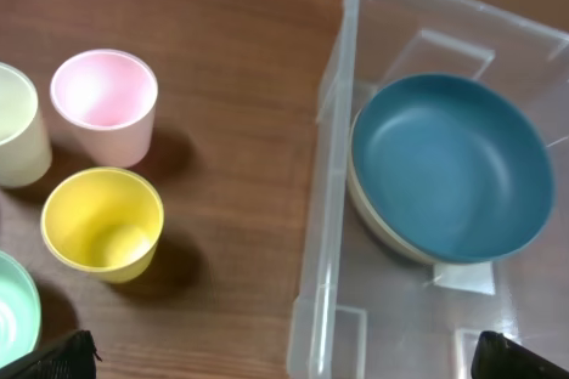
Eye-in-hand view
(1) With x growing to the right, is centre_x minus the container at (392, 314)'s x greater than zero?
(1) no
(2) yes
Solution: 1
(2) Which way should the wrist camera pan, left or right, to bring the blue bowl at (451, 175) to the middle of the image?
(1) right
(2) left
Solution: 1
(3) Rotate the picture 90 degrees anticlockwise: which edge, top or bottom, is the container at (392, 314) now closer to?
(1) bottom
(2) top
Solution: 2
